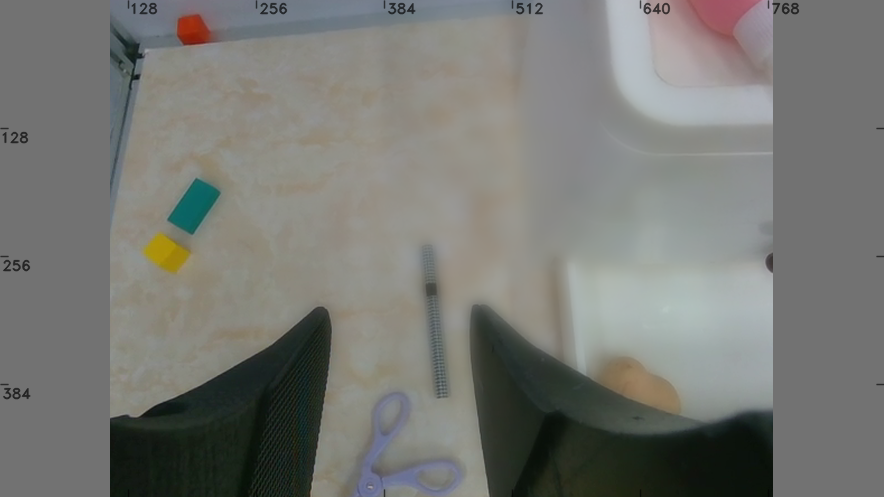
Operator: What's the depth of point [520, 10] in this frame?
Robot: 52.0 centimetres or so.
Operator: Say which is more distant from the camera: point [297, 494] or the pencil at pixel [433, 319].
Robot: The pencil at pixel [433, 319] sits farther back.
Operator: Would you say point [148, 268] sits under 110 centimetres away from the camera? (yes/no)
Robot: Yes.
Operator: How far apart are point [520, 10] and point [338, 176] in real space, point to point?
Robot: Roughly 26.5 centimetres in a straight line.
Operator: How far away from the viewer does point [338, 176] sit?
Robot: Around 45.9 centimetres.
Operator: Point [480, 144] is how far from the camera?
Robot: Point [480, 144] sits about 46.3 centimetres away.
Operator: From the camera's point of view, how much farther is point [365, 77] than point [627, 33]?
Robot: Point [365, 77] is 30.7 centimetres farther back.
